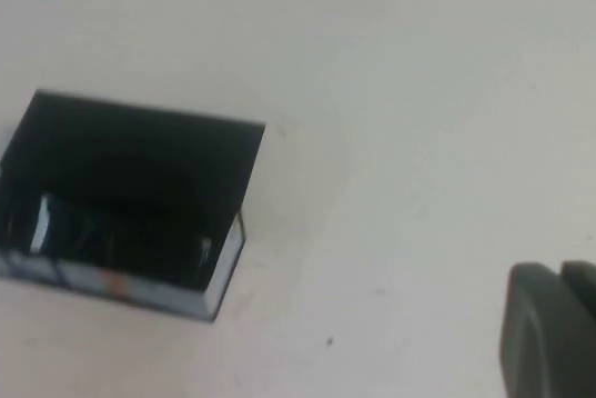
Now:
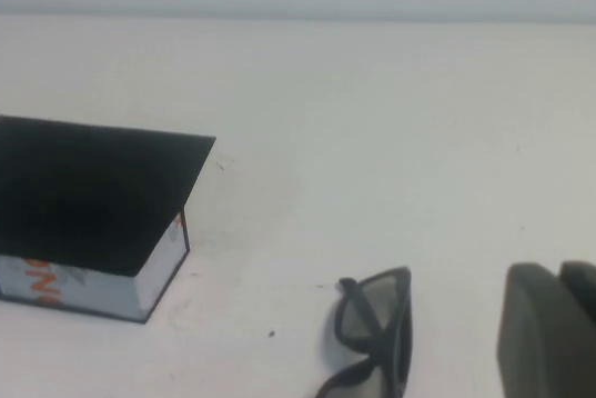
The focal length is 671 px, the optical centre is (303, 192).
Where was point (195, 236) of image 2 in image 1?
[251, 219]
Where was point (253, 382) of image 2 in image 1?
[315, 395]
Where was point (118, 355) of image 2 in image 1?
[188, 357]
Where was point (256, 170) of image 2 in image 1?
[309, 134]
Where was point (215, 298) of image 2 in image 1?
[275, 295]
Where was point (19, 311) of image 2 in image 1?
[92, 303]
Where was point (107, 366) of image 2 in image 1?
[179, 369]
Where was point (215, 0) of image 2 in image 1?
out of view
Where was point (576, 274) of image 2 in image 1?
on the gripper
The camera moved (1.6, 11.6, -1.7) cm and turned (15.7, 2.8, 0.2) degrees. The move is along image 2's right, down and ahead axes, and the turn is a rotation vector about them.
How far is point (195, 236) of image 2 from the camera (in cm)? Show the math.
Match in image 1: (251, 219)
Lens distortion: small
With the camera's turn undone = (251, 219) rotated by (-15.7, -2.8, -0.2) degrees = (215, 411)
Shift in y = 411 - 236 = 175 px
Pixels from centre = 411 - 192 = 219 px
Depth = (focal length * move down - pixels from centre * move ahead) / shift = (671 * 11.6 - 219 * (-1.7)) / 175 = (7783.6 - (-372.3)) / 175 = 8155.9 / 175 = 46.6 cm
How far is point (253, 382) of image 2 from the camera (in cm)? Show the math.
Match in image 1: (315, 395)
Lens distortion: small
With the camera's turn undone = (315, 395) rotated by (-15.7, -2.8, -0.2) degrees = (283, 620)
Shift in y = 620 - 382 = 238 px
Pixels from centre = 620 - 192 = 428 px
Depth = (focal length * move down - pixels from centre * move ahead) / shift = (671 * 11.6 - 428 * (-1.7)) / 238 = (7783.6 - (-727.6)) / 238 = 8511.2 / 238 = 35.8 cm
